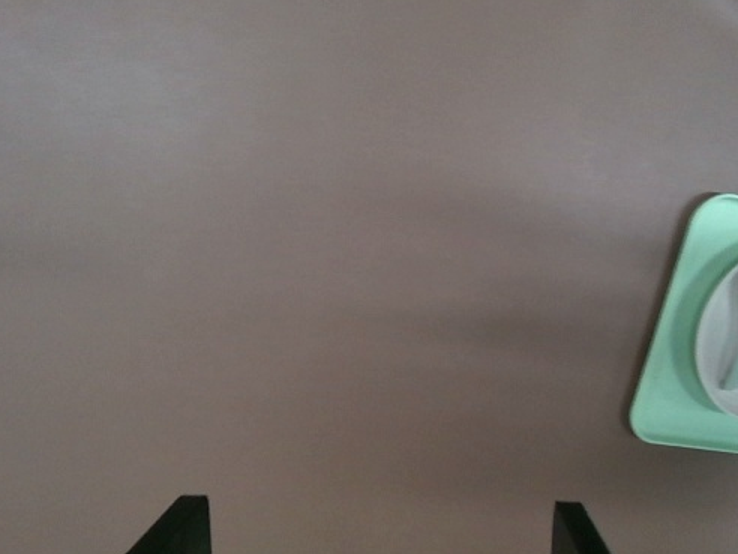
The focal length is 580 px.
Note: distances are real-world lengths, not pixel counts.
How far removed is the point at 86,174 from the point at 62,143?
29mm

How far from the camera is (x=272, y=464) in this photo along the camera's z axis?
567 mm

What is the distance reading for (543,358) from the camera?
22.27 inches

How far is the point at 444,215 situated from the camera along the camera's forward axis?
52.9cm

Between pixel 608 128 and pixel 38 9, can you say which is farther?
pixel 608 128

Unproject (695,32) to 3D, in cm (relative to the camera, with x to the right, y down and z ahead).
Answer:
(29.4, -22.1, 51.2)

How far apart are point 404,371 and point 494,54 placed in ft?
0.973

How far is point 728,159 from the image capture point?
537 mm

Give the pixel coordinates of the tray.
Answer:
[677,383]

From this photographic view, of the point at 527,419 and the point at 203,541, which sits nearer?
the point at 203,541

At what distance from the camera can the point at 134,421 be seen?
548 millimetres

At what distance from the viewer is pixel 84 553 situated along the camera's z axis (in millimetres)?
572

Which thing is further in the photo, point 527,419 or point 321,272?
point 527,419

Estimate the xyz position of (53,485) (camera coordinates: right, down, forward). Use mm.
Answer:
(-295, 196, 555)

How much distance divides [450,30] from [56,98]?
1.059 ft

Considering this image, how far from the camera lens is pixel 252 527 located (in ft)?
1.900

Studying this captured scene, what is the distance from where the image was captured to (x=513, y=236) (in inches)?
21.19

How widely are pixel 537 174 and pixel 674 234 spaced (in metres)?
0.155
